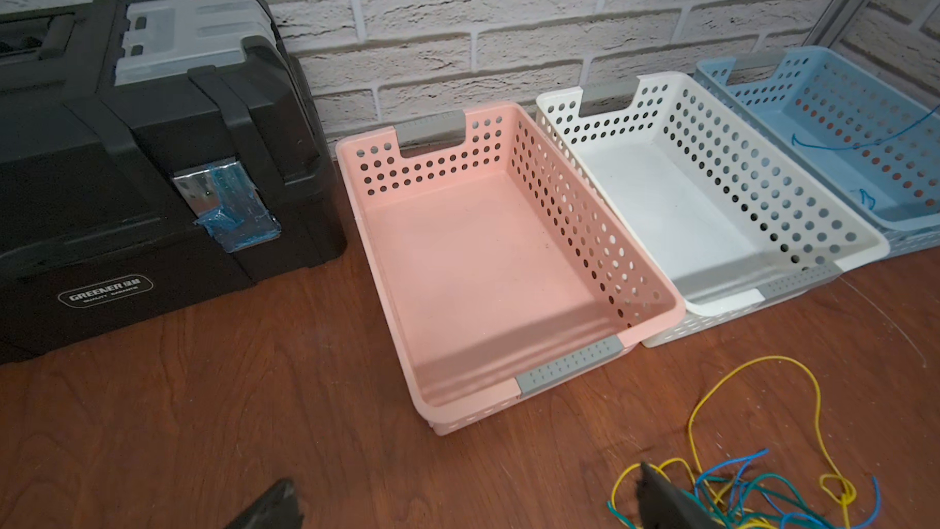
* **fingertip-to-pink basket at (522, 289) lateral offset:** right: 52 mm
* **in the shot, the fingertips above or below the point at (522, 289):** below
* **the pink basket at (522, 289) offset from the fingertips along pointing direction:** 256 mm
